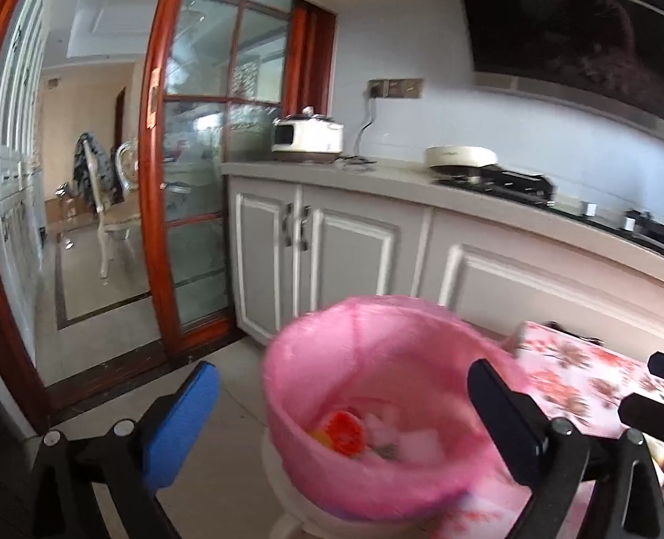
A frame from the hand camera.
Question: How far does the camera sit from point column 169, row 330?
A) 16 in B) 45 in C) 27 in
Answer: B

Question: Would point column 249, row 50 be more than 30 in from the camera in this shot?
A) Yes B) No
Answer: A

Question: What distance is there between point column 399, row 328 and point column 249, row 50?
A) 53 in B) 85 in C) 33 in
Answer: A

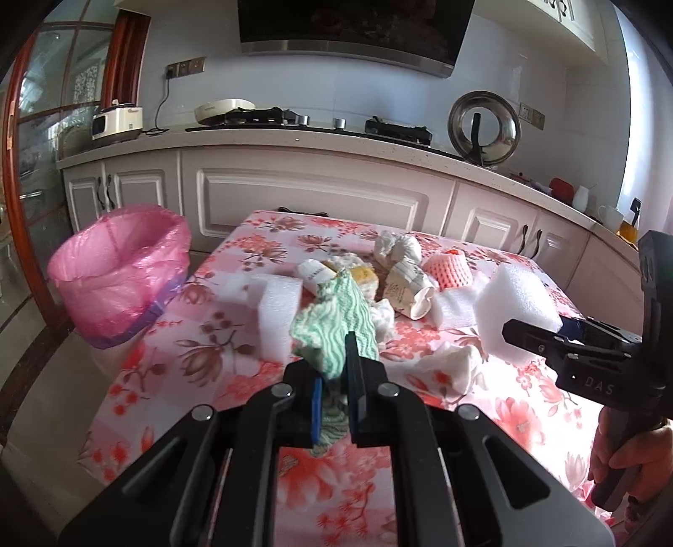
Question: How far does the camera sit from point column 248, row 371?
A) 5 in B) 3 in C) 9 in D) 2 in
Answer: C

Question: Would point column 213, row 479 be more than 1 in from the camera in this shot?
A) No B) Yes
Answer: B

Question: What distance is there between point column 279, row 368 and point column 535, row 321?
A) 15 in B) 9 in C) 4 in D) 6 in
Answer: B

